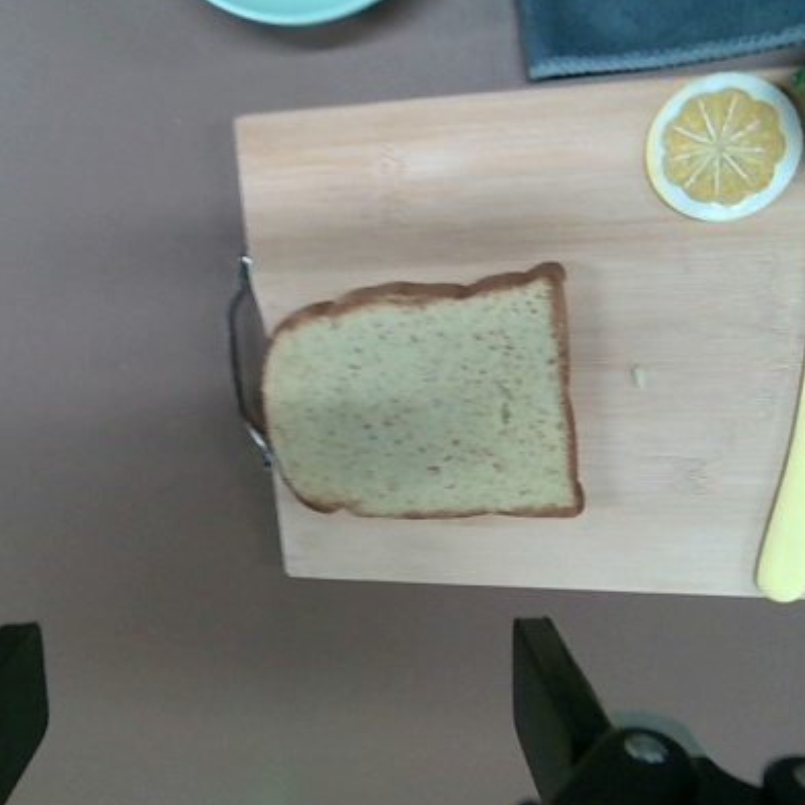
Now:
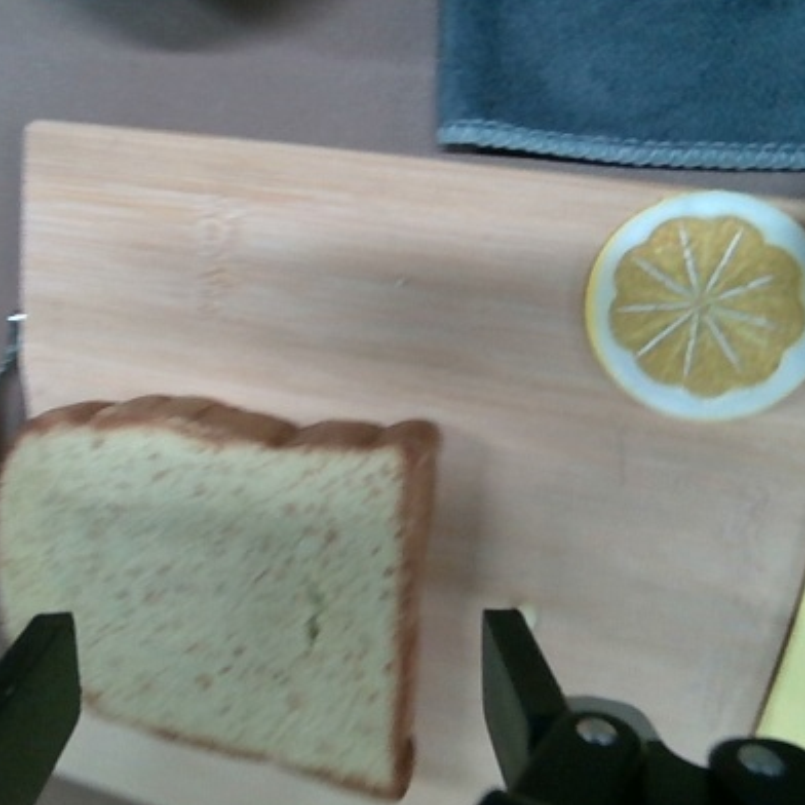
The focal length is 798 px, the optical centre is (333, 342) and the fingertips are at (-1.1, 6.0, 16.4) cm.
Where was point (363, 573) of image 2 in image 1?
[534, 366]
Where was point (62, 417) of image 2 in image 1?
[305, 315]
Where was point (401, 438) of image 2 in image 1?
[545, 272]
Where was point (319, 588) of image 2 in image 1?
[506, 384]
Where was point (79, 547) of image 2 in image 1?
[330, 401]
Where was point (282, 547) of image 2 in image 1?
[476, 363]
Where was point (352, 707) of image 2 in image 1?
[540, 458]
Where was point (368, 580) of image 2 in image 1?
[538, 370]
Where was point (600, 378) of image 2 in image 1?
[663, 208]
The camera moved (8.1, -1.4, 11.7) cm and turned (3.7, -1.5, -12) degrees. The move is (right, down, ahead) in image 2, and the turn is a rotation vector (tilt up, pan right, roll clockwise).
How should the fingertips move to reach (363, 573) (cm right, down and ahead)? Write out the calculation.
Match in image 1: (534, 366)
Lens distortion: small
Without the rotation = (534, 366) rotated by (-3.7, 1.5, 12) degrees = (543, 462)
Parallax in x = 543 − 363 = 180 px
Pixels from centre = 543 − 333 = 210 px
Depth = (focal length × move right − pixels from centre × move ahead) ÷ parallax = (798 × 8.1 − 210 × 11.7) ÷ 180 = (6463.8 − 2457) ÷ 180 = 4006.8 ÷ 180 = 22.3 cm
Right of the camera = (x − centre x) × depth ÷ focal length = (363 − 333) × 22.3 ÷ 798 = 0.8 cm
Down from the camera = (y − centre y) × depth ÷ focal length = (573 − 342) × 22.3 ÷ 798 = 6.5 cm
From the fingertips = (right, down, depth) − fingertips = (0.8, 6.5, 22.3) − (-1.1, 6.0, 16.4) = (1.9, 0.5, 5.9) cm
Would the fingertips close on that exact spot? no
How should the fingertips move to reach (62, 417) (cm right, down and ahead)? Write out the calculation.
Match in image 1: (305, 315)
Lens distortion: small
Without the rotation = (305, 315) rotated by (-3.7, 1.5, 12) degrees = (327, 363)
Parallax in x = 327 − 62 = 265 px
Pixels from centre = 327 − 333 = -6 px
Depth = (focal length × move right − pixels from centre × move ahead) ÷ parallax = (798 × 8.1 − (-6) × 11.7) ÷ 265 = (6463.8 − (-70.2)) ÷ 265 = 6534 ÷ 265 = 24.7 cm
Right of the camera = (x − centre x) × depth ÷ focal length = (62 − 333) × 24.7 ÷ 798 = -8.4 cm
Down from the camera = (y − centre y) × depth ÷ focal length = (417 − 342) × 24.7 ÷ 798 = 2.3 cm
From the fingertips = (right, down, depth) − fingertips = (-8.4, 2.3, 24.7) − (-1.1, 6.0, 16.4) = (-7.3, -3.7, 8.3) cm
Would the fingertips close on that exact spot? no
